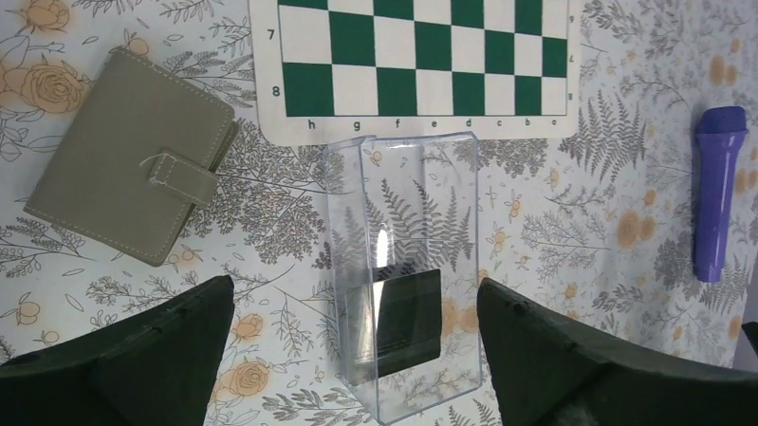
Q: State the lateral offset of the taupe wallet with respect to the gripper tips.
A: 5.1 inches to the left
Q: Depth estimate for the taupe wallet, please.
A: about 9.1 inches
